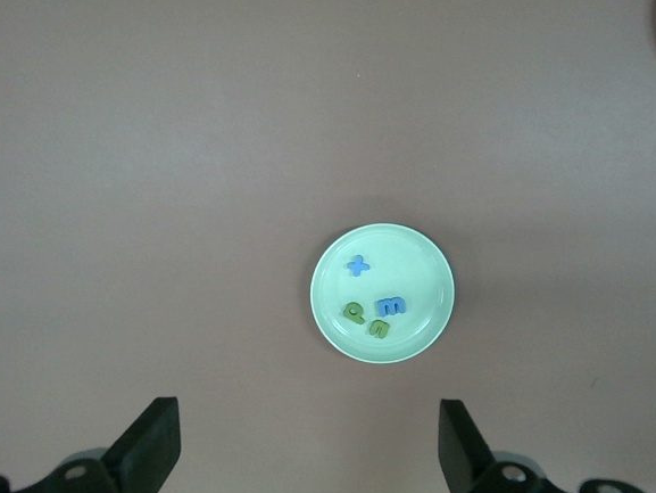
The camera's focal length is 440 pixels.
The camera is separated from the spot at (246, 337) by 0.65 m.
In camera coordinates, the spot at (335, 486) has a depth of 0.68 m.
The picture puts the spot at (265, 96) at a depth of 0.60 m.
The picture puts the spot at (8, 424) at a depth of 0.67 m.
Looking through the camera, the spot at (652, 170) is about 0.61 m away.
